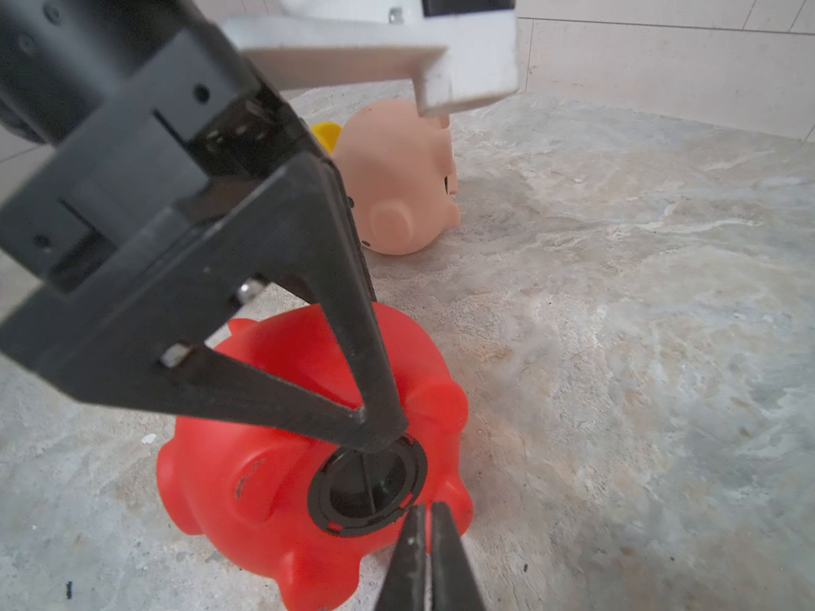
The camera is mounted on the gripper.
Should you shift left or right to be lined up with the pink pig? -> left
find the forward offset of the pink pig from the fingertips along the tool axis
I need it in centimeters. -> around 20.5 centimeters
